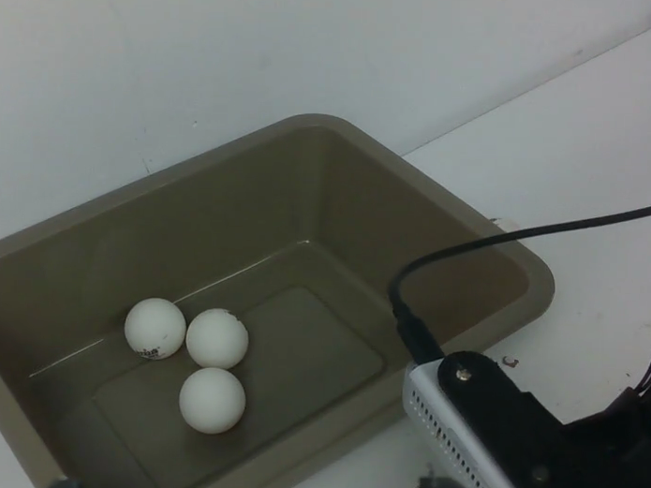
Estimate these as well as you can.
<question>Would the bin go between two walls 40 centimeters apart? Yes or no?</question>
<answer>yes</answer>
